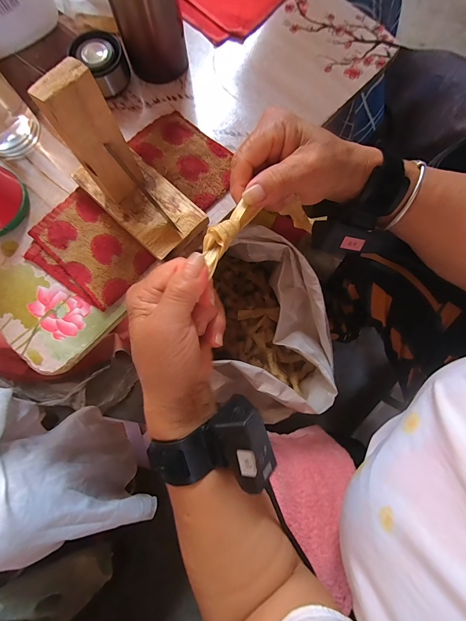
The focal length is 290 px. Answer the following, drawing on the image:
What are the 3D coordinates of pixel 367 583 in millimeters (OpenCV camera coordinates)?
(91, 184, 199)

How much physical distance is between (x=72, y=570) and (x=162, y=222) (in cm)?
52.0

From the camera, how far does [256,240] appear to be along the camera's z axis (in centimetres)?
43.1

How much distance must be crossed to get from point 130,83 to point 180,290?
1.116 ft

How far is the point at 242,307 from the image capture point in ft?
1.788

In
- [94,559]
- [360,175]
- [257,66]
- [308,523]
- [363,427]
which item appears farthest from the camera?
[363,427]

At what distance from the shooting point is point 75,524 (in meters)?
0.366

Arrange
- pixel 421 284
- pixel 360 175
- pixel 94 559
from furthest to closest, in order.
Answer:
1. pixel 94 559
2. pixel 421 284
3. pixel 360 175

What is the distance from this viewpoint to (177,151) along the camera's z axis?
0.349m

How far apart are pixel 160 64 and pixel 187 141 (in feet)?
0.333

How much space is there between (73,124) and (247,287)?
1.326 ft

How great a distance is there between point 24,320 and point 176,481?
9.47 inches

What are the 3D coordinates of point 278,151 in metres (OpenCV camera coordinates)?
(0.034, -0.119, 0.220)

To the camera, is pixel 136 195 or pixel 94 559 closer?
pixel 136 195

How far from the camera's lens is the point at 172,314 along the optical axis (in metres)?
0.187

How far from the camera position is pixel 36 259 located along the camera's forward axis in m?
0.330

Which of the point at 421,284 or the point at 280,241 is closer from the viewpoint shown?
the point at 421,284

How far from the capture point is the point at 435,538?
17.4cm

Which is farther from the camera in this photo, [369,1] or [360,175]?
[369,1]

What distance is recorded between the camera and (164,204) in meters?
0.320

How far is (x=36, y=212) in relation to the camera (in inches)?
13.52

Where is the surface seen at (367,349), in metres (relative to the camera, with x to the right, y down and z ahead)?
(0.345, 0.100, 0.757)

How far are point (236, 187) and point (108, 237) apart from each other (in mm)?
179
